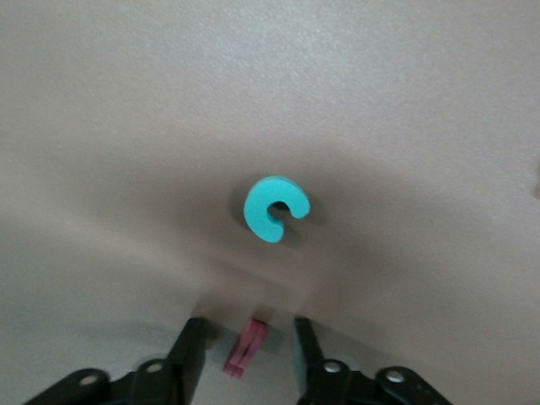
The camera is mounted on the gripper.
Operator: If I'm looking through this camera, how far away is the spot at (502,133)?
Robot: about 5.1 in
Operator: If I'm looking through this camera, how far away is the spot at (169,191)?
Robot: about 5.5 in
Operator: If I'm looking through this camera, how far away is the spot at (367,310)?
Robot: about 5.8 in
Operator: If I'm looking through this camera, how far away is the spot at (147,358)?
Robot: about 6.2 in
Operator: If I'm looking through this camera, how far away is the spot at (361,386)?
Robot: about 4.4 in
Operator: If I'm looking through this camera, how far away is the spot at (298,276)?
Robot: about 5.7 in
